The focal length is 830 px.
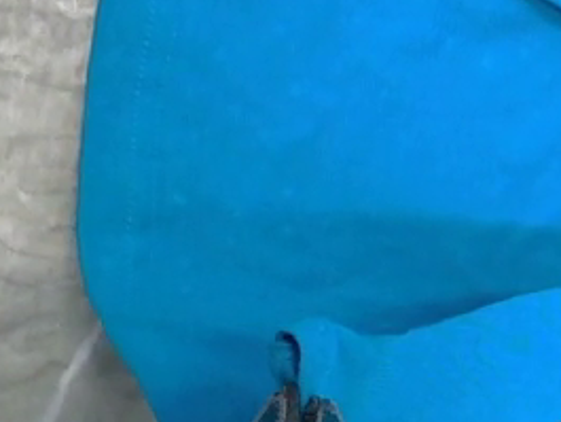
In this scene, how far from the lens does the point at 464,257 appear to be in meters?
0.287

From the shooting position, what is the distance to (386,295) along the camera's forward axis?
0.271 meters

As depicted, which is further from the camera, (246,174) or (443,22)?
(443,22)

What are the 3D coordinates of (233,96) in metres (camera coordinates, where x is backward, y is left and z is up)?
(-0.241, 0.013, 0.031)

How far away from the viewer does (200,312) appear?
238 mm

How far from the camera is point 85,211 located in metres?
0.222

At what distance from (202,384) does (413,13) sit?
13.6cm

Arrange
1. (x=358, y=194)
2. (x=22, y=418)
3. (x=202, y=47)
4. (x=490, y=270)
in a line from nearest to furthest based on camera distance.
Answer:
1. (x=22, y=418)
2. (x=202, y=47)
3. (x=358, y=194)
4. (x=490, y=270)

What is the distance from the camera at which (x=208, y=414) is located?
0.746ft

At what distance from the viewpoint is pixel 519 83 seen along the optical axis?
0.980 ft

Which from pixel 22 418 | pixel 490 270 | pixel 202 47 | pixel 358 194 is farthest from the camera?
pixel 490 270

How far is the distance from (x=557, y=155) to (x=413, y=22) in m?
0.081

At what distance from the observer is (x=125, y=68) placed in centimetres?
22.6

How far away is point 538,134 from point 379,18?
8.1cm

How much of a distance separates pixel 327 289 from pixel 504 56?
107 mm

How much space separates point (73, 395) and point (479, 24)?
0.179 meters

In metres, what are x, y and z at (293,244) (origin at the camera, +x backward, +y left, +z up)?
(-0.255, -0.004, -0.011)

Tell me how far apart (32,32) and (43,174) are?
1.37 inches

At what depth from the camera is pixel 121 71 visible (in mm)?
225

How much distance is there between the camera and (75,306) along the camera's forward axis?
0.222 meters

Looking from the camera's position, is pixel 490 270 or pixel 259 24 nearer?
pixel 259 24

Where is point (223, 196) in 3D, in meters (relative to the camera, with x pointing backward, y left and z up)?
(-0.241, 0.016, 0.004)
